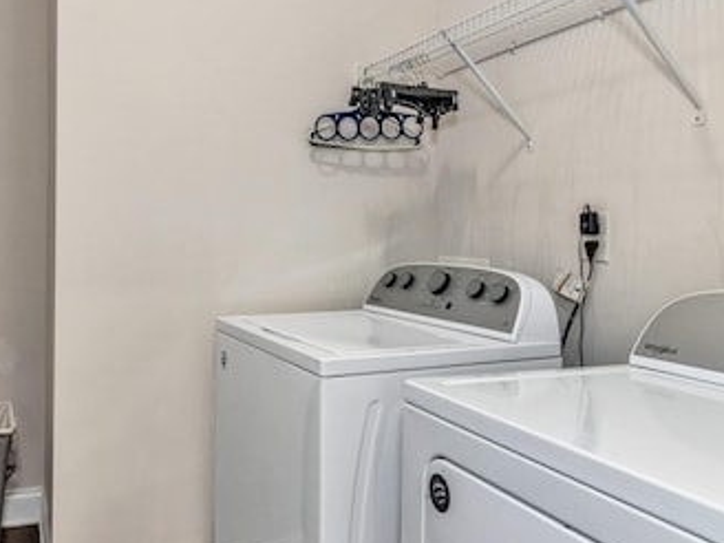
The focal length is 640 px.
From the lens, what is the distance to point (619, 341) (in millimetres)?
1696

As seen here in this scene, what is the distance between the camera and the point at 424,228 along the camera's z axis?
232cm

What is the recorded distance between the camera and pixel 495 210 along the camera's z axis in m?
2.08

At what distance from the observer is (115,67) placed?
1.77 m

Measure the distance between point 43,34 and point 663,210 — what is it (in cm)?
216

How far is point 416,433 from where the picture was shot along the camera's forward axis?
1.16m

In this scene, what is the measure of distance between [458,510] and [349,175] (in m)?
1.32

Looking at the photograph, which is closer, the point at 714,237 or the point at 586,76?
the point at 714,237

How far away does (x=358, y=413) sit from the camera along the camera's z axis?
1.33 meters

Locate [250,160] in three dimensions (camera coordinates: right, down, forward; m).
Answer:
(-0.36, -0.35, 1.99)

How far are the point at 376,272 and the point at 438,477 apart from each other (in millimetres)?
1174

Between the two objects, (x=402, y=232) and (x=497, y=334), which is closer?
(x=497, y=334)

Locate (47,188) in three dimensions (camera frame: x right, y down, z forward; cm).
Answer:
(-115, -30, 218)

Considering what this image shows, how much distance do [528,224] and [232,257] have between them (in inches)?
34.0

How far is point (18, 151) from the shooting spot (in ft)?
7.46

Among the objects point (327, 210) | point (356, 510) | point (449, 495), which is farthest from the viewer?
point (327, 210)

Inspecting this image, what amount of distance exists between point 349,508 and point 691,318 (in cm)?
76

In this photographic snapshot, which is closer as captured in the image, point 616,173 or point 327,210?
point 616,173

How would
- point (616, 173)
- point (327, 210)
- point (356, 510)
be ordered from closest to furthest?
point (356, 510) < point (616, 173) < point (327, 210)

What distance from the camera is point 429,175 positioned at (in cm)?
232

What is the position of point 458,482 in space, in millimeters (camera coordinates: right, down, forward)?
(137, 324, 1055)

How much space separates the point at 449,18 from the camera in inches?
88.4

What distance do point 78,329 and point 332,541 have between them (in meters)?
0.94
